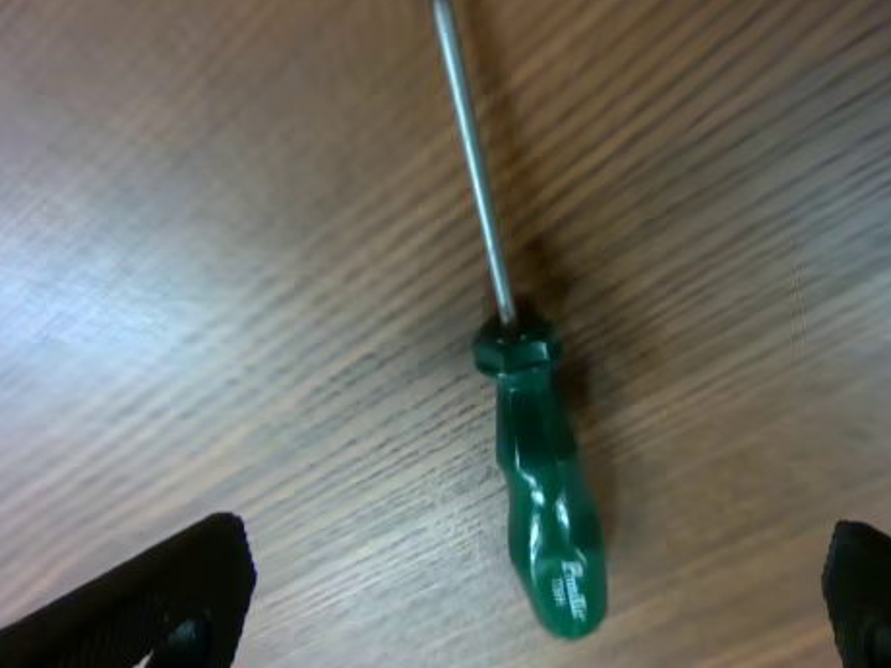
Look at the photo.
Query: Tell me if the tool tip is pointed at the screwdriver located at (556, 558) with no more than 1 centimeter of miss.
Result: no
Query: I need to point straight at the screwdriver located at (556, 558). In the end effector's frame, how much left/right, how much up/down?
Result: Aligning the claw with the screwdriver located at (556, 558) in the gripper's own frame takes 0.4 centimeters to the right and 2.1 centimeters down.
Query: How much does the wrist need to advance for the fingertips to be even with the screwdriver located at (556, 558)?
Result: Projected onto the approach axis, the distance from the fingertips to the screwdriver located at (556, 558) comes to 1.9 centimeters.
